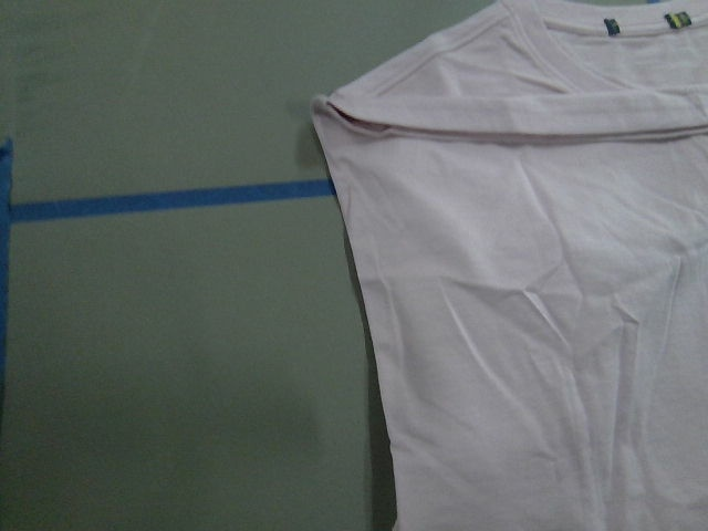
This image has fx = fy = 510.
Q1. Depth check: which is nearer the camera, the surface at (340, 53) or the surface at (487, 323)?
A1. The closer one is the surface at (487, 323).

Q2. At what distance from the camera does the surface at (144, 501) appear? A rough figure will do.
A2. Roughly 220 mm from the viewpoint.

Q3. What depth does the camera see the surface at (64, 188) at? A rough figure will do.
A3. The depth is 253 mm.

